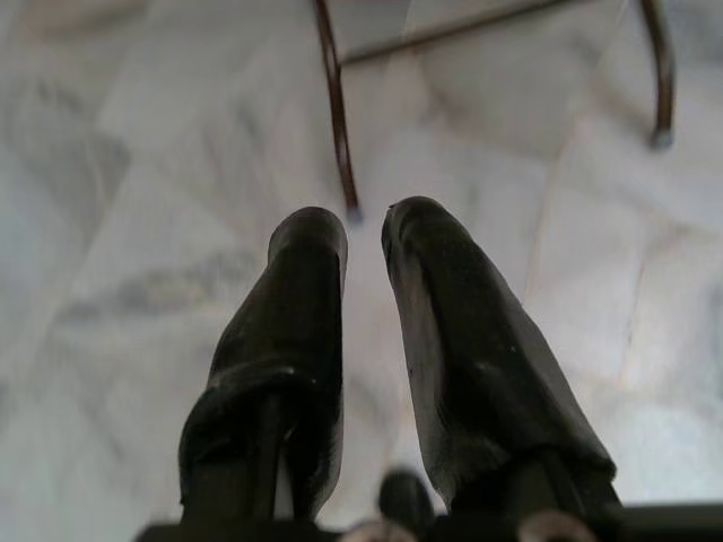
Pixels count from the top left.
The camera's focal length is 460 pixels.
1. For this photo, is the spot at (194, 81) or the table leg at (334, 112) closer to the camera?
the table leg at (334, 112)
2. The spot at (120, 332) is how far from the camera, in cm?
78.6 centimetres
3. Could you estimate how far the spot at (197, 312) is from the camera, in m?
0.763 metres
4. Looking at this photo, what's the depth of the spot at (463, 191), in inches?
28.9 inches
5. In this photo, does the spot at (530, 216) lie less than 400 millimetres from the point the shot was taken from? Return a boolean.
false
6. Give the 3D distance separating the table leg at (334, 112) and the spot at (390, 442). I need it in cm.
49.2 centimetres
